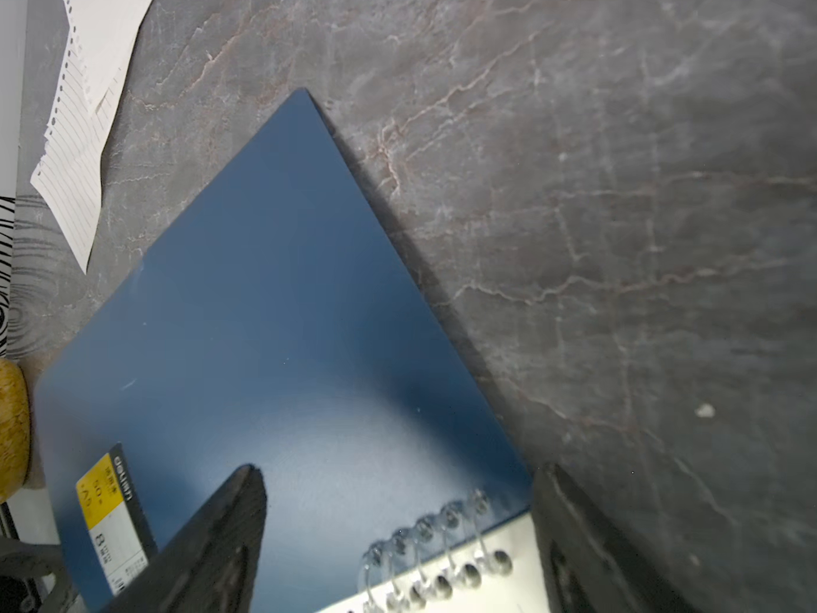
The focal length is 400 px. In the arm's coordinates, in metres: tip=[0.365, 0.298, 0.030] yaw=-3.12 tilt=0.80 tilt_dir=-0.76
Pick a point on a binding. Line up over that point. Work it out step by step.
Binding: pixel (432, 543)
Going straight down, the gripper lands at: (438, 458)
Offset right in the picture ≈ -0.001 m
Offset up in the picture ≈ -0.021 m
Picture right, in the arm's axes = (cos(yaw), sin(yaw)) = (cos(-3.12), sin(-3.12)) = (-1.000, -0.022)
Picture up, in the arm's axes = (-sin(yaw), cos(yaw)) = (0.022, -1.000)
Move = offset right · picture right + offset up · picture up = -0.001 · (-1.000, -0.022) + (-0.021) · (0.022, -1.000) = (0.001, 0.021) m
New position = tip + move = (0.365, 0.298) + (0.001, 0.021) = (0.366, 0.319) m
Distance to move = √(0.001² + 0.021²) = 0.021 m
Lined up before the move (within 0.02 m)? 0.021 ≥ 0.02, so no
